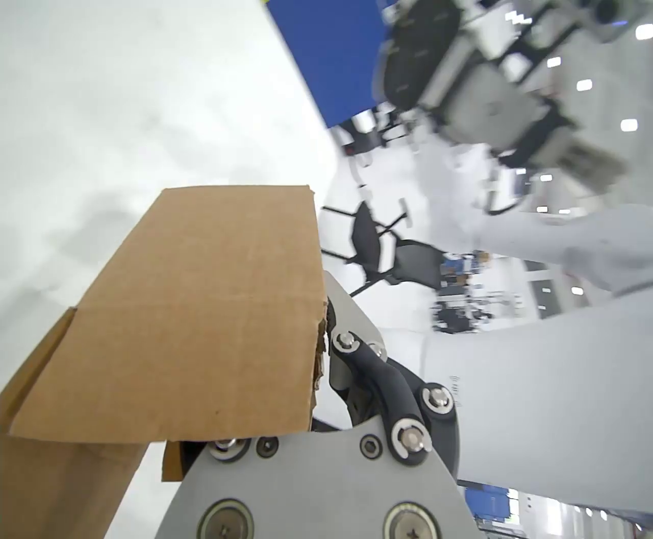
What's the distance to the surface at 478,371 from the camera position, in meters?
0.32m
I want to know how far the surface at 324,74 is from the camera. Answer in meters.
1.20m
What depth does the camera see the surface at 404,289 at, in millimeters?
4264mm
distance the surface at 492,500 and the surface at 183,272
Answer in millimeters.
5218mm
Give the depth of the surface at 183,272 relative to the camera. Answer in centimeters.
8cm
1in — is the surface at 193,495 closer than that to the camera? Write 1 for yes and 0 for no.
0
